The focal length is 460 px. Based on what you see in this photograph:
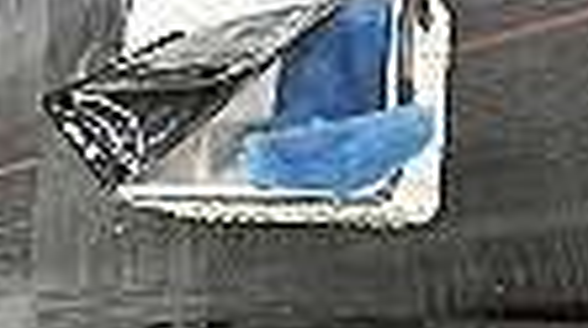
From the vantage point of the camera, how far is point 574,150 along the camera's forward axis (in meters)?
0.49

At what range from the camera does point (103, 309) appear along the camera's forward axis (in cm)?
77.5

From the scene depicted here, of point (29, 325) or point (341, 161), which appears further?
point (29, 325)

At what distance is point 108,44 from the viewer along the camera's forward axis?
929 millimetres

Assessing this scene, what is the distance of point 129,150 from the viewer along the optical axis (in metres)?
0.50

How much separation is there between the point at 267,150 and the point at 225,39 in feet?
0.78

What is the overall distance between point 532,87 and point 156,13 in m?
0.50

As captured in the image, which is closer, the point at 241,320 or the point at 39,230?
the point at 241,320

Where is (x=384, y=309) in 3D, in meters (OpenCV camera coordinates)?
(0.112, 0.181, 0.556)

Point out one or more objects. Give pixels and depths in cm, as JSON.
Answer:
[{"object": "basket", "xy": [426, 187], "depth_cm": 49.8}]

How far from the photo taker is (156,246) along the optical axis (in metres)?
0.76

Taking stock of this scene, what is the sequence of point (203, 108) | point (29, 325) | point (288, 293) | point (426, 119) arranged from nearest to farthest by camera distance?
point (426, 119), point (203, 108), point (288, 293), point (29, 325)

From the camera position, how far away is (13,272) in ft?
2.97

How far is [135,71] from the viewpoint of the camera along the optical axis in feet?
1.65

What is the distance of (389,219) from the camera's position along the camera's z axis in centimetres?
52.4

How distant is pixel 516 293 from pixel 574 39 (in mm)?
306

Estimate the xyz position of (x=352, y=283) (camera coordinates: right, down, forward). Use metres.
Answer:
(0.075, 0.154, 0.583)

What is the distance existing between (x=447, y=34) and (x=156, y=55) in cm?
35.5
